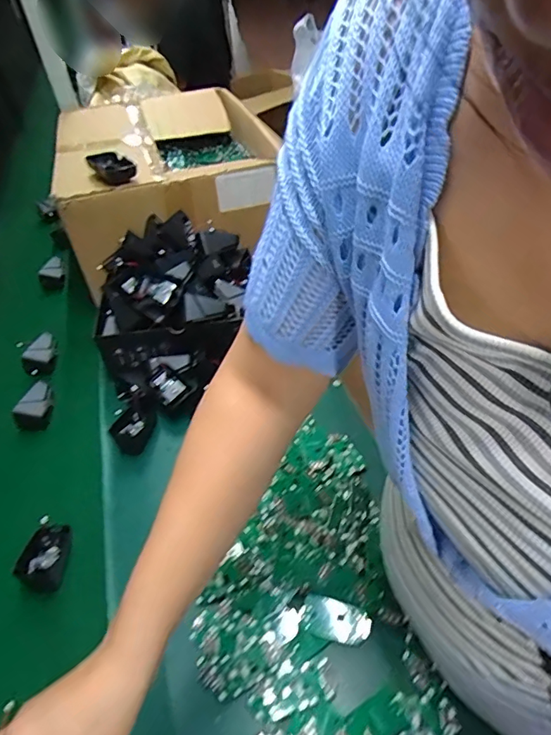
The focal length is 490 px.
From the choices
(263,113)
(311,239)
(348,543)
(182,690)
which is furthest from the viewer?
(263,113)

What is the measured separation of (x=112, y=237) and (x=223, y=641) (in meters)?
0.589

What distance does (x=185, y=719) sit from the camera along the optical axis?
0.435m

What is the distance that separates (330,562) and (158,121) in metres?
0.951

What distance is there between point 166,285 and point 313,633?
483 millimetres

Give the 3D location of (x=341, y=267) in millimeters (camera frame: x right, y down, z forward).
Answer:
(35, -53, 261)

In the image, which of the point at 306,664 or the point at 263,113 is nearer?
the point at 306,664

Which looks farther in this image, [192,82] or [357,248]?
[192,82]

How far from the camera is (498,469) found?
8.24 inches

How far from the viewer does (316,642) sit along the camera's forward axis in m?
0.463

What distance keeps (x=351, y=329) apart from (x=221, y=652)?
1.107ft

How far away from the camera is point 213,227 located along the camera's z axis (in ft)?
2.559

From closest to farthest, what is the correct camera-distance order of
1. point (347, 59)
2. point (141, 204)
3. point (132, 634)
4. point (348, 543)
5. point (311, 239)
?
point (347, 59) → point (311, 239) → point (132, 634) → point (348, 543) → point (141, 204)

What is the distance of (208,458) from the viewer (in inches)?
13.25

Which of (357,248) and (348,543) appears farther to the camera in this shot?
(348,543)

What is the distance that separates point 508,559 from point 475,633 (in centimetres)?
13.4

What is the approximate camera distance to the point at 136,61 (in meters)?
1.618

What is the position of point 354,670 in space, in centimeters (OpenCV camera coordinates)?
(7.2, 27.5, 44.5)

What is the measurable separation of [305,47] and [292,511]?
2.123 meters

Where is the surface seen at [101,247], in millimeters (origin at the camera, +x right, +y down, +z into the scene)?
(-270, -186, 759)

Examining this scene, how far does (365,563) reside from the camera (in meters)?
0.503

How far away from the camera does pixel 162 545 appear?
1.047 ft

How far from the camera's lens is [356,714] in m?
0.419
